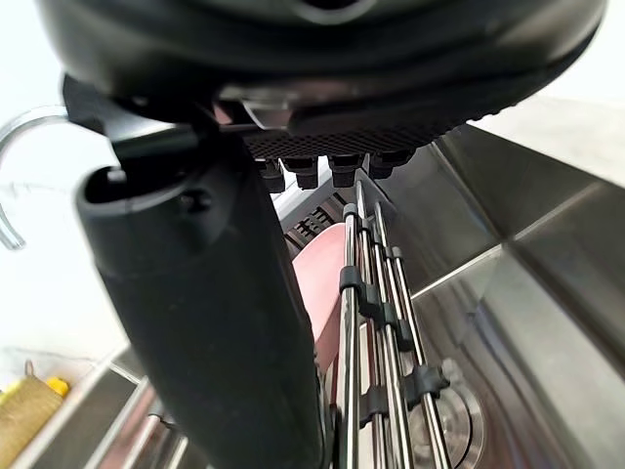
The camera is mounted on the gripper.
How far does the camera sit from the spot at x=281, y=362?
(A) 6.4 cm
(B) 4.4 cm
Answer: A
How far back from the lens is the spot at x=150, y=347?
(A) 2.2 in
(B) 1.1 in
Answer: A
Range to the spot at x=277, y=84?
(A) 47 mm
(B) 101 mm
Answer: A
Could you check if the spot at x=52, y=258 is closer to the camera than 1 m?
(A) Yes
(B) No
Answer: A
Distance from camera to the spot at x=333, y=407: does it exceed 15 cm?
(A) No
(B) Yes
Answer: A
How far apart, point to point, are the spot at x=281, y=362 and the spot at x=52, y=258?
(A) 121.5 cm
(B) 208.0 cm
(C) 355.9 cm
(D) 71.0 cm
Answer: D
